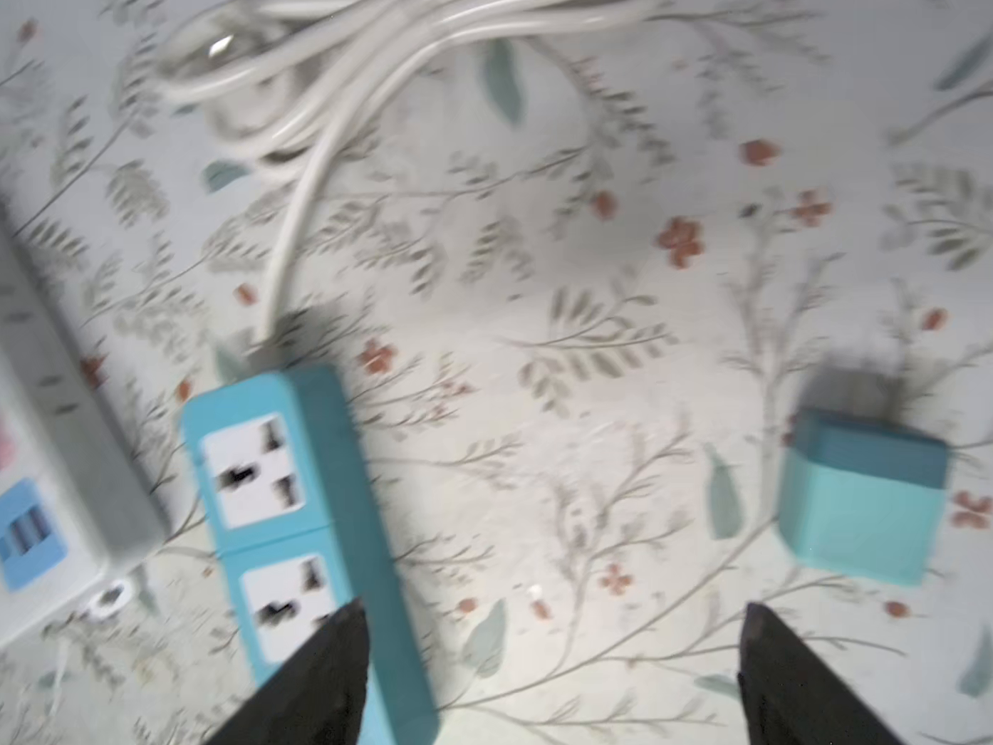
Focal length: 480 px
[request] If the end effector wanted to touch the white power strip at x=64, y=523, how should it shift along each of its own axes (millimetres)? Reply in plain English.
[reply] It's 191 millimetres left, 52 millimetres down and 81 millimetres forward in the gripper's frame.
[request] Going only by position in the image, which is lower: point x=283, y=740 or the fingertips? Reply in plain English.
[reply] In the image, point x=283, y=740 appears lower than the fingertips.
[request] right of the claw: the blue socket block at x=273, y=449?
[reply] No
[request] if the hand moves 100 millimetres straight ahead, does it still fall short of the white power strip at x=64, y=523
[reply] No
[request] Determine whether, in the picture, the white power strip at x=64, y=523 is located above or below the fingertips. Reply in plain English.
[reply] The white power strip at x=64, y=523 appears above the fingertips in the picture.
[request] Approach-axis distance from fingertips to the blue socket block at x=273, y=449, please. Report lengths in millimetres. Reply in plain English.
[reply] Approximately 81 millimetres.
